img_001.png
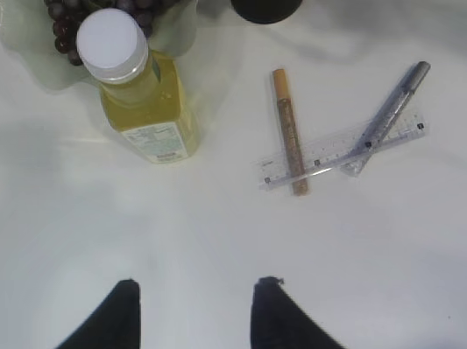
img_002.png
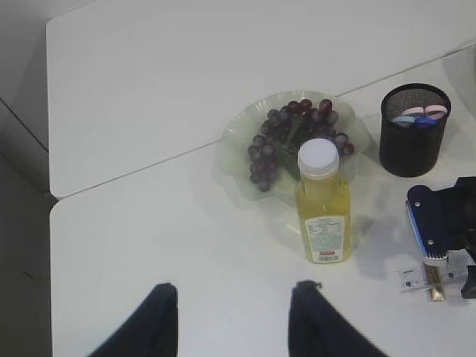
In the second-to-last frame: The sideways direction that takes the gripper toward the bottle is left.
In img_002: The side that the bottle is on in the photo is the right.
